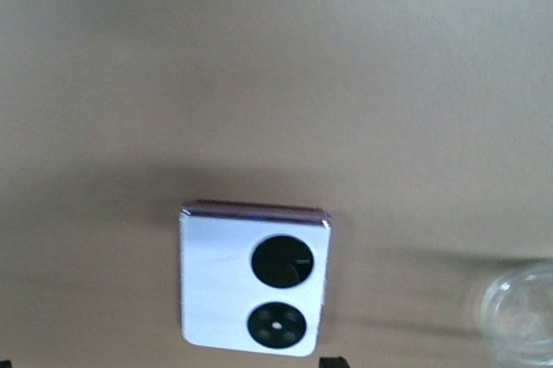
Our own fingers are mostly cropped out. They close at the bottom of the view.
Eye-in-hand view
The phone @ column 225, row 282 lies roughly 11.5cm from the fingertips.
